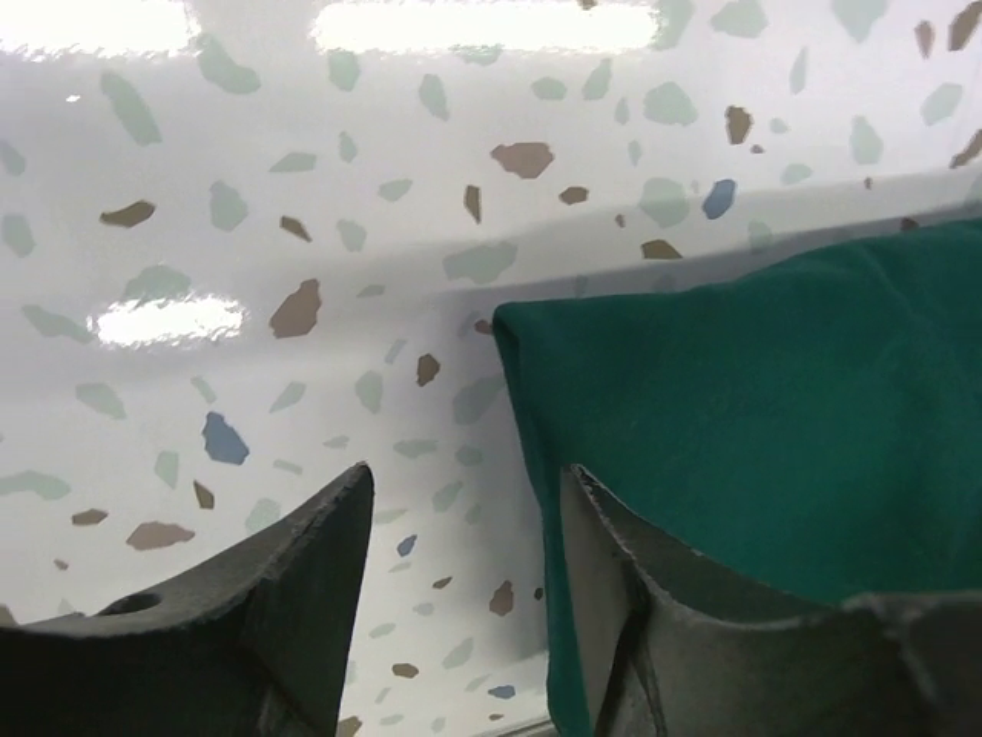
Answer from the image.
Projected onto the approach axis, the distance from the fingertips to the green cloth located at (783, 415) comes to 4.4 cm.
I need to move sideways to line up with the green cloth, and the move is 10.5 cm right.
